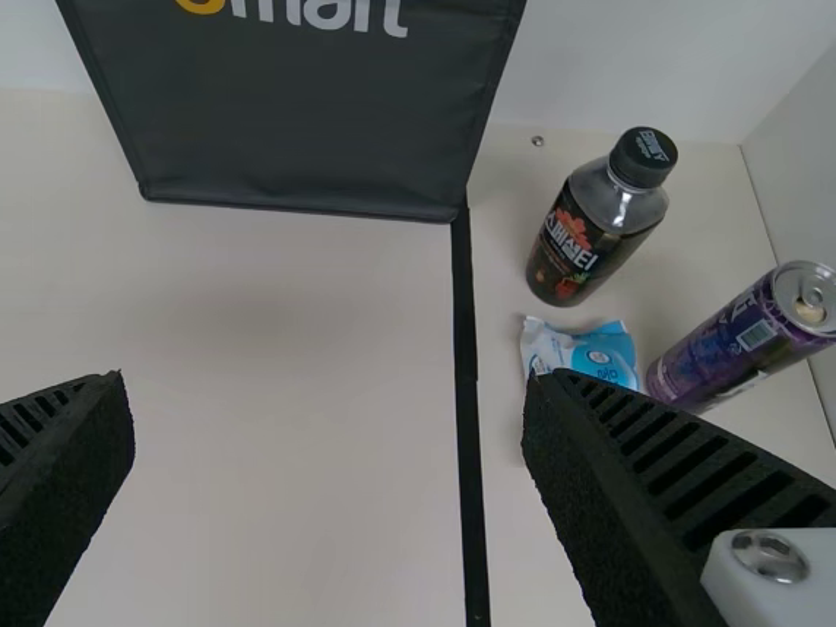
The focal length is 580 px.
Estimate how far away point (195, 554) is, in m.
0.40
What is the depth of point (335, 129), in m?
0.45
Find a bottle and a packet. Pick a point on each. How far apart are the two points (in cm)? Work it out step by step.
Bottle: at (594, 236), depth ≈ 41.5 cm
Packet: at (585, 351), depth ≈ 43.0 cm
Difference across the image ≈ 8.4 cm
Depth difference = 43.0 - 41.5 = 1.5 cm
Total distance = √(difference across the image² + depth difference²) = √(8.4² + 1.5²) = 8.5 cm
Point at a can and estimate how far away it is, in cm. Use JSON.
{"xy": [743, 347], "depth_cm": 38.1}
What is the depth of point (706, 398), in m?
0.44
